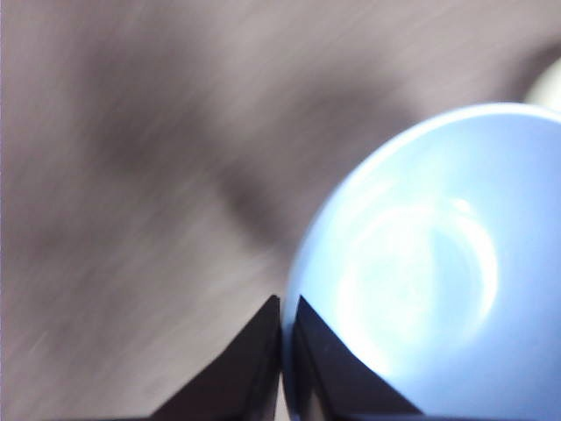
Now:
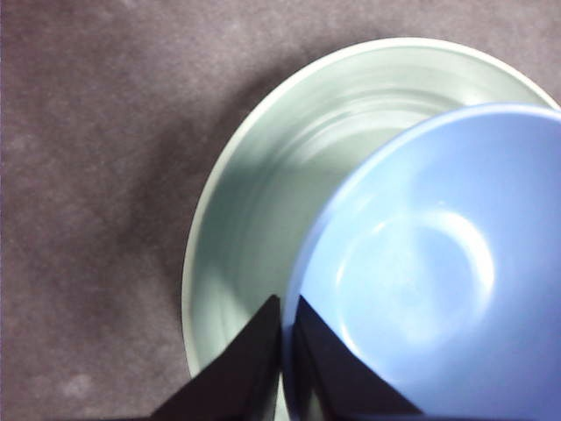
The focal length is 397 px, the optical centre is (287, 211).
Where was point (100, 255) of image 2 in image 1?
hidden
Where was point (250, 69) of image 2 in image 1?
[522, 55]
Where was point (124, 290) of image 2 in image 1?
hidden
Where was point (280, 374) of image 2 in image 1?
on the gripper
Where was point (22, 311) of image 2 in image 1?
hidden
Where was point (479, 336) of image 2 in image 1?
out of view
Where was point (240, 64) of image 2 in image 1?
[518, 51]
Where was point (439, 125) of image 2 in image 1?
moved
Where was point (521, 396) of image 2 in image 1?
out of view
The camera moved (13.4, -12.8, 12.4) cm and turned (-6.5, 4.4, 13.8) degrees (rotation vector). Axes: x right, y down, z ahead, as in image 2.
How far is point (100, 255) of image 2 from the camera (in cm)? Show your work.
Same point in image 1: hidden, so can't triangulate
Depth by eye ≈ 15.1 cm
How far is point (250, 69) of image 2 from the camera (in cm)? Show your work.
Same point in image 1: (522, 55)
Lens distortion: small
Corrected for the turn = (522, 55) rotated by (6.5, -4.4, -13.8) degrees = (446, -42)
Parallax in x = 446 − 250 = 196 px
Pixels from centre = 446 − 287 = 159 px
Depth = (focal length × move right − pixels from centre × move ahead) / parallax = (397 × 13.4 − 159 × 12.4) / 196 = (5319.8 − 1971.6) / 196 = 3348.2 / 196 = 17.1 cm
